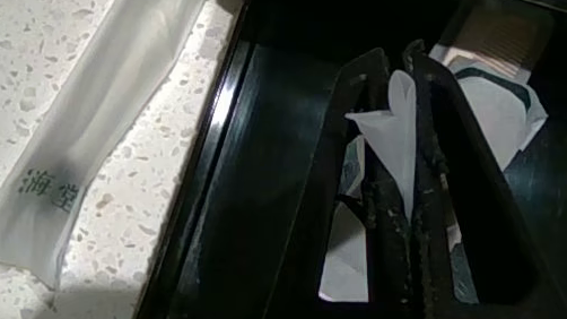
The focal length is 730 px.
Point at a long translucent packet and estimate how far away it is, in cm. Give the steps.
Location: (123, 67)
Opposite edges: (96, 32), (169, 71)
Apparent size = sqrt((169 - 96)^2 + (71 - 32)^2) = 83 px
Actual size: about 3.1 cm
Depth = focal length * actual size / apparent size = 730 * 3.1 / 83 = 27.3 cm
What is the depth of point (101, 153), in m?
0.263
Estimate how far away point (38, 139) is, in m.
0.258
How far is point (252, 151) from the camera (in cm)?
27.2
